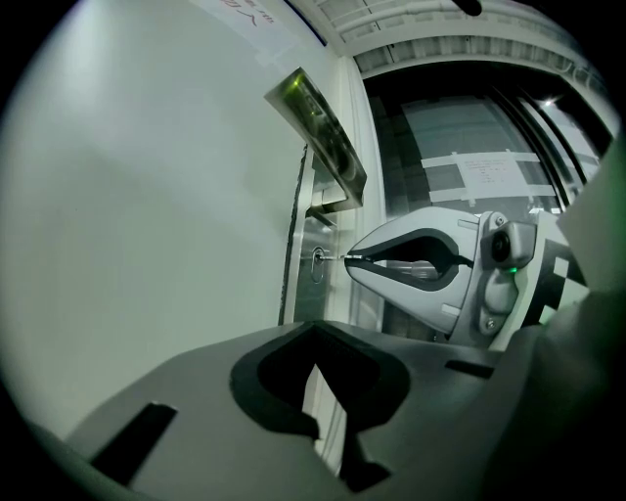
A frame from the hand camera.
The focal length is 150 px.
the thin key at (333, 257) depth estimate (cm)	17.8
estimated 3D distance, pixel (188, 293) to the thin key at (333, 257) (cm)	14.6
pixel (188, 286) depth value (cm)	7.0
which nearer pixel (188, 293) vs pixel (435, 238)	pixel (188, 293)
pixel (211, 157) z distance from camera (cm)	7.9
camera depth of pixel (426, 146) (cm)	52.6
depth at pixel (227, 192) (cm)	9.1
